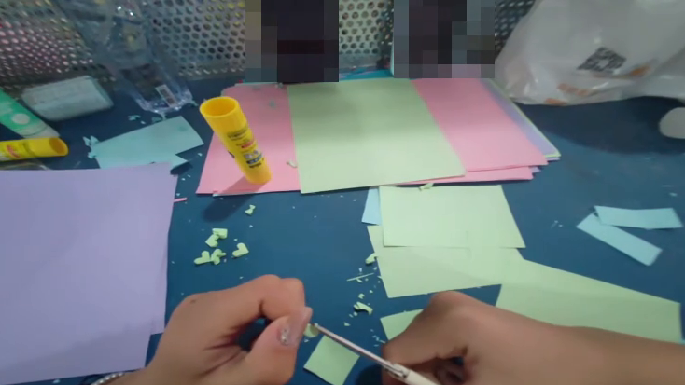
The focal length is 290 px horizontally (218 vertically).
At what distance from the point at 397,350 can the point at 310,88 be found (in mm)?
362

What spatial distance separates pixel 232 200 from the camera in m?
0.259

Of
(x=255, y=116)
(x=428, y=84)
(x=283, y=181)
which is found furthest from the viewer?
(x=428, y=84)

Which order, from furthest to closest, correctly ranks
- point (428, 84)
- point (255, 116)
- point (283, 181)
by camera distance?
point (428, 84), point (255, 116), point (283, 181)

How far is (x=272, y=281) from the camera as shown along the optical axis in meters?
0.116

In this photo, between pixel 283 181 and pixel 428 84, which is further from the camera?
pixel 428 84

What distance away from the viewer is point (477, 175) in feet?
0.893

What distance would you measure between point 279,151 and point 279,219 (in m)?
0.099

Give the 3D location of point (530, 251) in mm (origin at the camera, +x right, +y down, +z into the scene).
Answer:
(141, 60, 224)

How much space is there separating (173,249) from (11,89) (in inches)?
12.79

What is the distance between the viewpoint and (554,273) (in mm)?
211

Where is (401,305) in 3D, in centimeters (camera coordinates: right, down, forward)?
(4.0, 10.4, 19.3)

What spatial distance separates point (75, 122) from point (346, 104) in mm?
316

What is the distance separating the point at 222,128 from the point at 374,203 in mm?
139

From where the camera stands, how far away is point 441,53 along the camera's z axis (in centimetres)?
34.4

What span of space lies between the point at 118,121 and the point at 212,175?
17.4cm

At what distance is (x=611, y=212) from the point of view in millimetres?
250

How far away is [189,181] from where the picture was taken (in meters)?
0.274

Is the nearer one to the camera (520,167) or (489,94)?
(520,167)

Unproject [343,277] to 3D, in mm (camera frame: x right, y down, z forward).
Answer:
(0, 84, 207)

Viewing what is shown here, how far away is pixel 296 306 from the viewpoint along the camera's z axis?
11.2cm

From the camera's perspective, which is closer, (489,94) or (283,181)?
(283,181)

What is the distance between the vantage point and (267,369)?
3.64 inches
